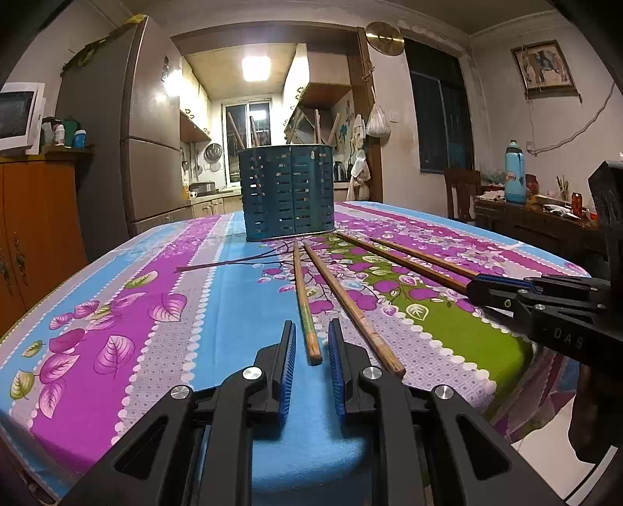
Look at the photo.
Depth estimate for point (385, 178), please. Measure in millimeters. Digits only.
1562
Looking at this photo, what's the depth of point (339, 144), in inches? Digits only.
85.6
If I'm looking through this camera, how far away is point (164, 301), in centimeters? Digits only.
18.1
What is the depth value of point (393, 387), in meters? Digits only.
0.068
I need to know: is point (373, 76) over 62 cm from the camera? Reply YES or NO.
YES
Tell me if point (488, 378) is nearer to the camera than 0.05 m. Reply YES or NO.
NO
